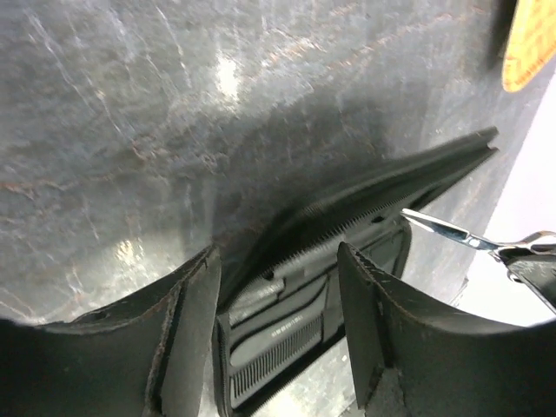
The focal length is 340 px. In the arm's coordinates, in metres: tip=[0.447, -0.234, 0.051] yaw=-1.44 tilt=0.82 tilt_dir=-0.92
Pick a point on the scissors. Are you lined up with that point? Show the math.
Scissors: pixel (532, 245)
Spot straight below the gripper: (227, 219)
Offset right in the picture ≈ 0.233 m
Offset up in the picture ≈ -0.077 m
Picture right, in the arm's axes = (cos(yaw), sin(yaw)) = (cos(-1.44), sin(-1.44)) = (0.130, -0.991)
Picture up, in the arm's axes = (-sin(yaw), cos(yaw)) = (0.991, 0.130)
Move = offset right × picture right + offset up × picture up = 0.233 × (0.130, -0.991) + (-0.077) × (0.991, 0.130) = (-0.046, -0.241) m
New position = tip + move = (0.447, -0.234) + (-0.046, -0.241) = (0.401, -0.475) m
Length of the move = √((-0.046)² + (-0.241)²) = 0.245 m
Lined up (within 0.02 m)? 0.245 ≥ 0.02, so no
